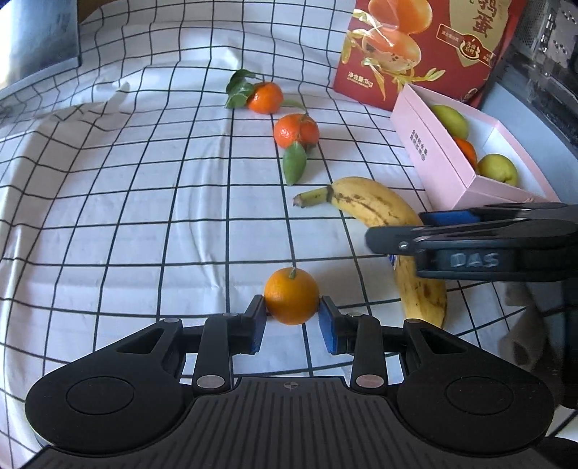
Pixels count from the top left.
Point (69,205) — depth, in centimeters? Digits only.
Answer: 19.5
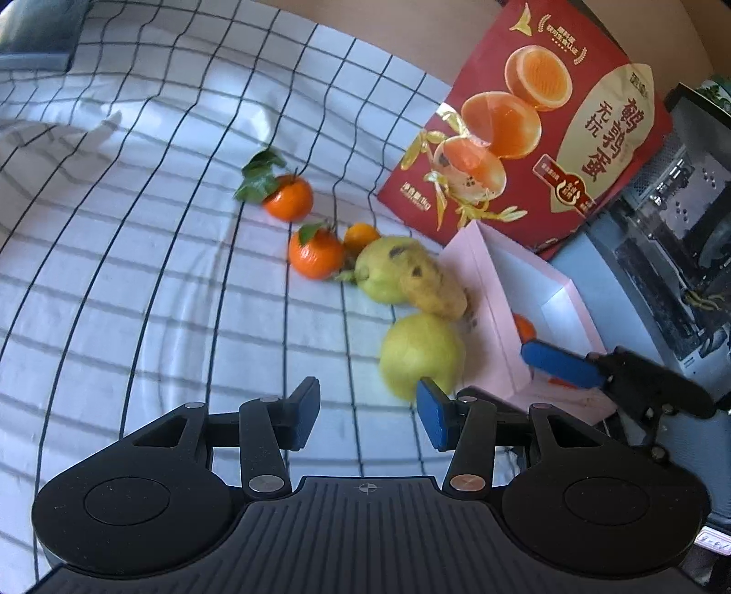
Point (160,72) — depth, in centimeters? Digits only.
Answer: 24.6
